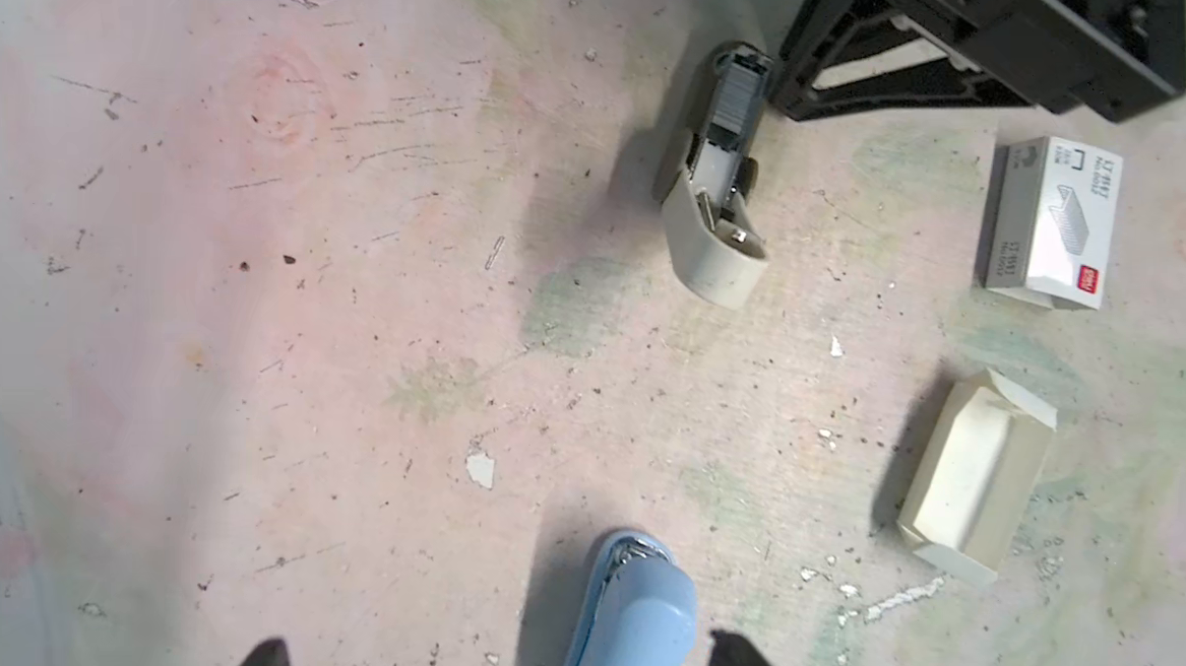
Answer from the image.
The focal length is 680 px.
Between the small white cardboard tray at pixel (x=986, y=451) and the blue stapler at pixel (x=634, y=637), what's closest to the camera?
The blue stapler.
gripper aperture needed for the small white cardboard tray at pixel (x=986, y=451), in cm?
3.9 cm.
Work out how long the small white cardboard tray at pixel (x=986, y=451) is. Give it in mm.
66 mm.
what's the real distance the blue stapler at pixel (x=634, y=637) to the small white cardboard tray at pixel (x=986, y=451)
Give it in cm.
14.7 cm.
